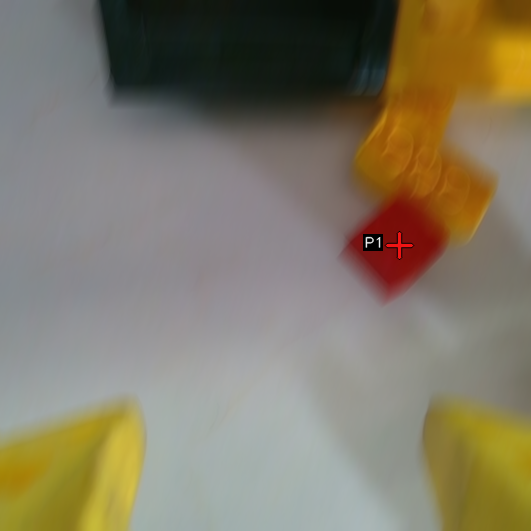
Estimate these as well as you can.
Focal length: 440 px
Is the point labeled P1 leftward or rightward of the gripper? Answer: right
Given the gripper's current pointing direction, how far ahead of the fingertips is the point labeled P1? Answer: 10.2 cm
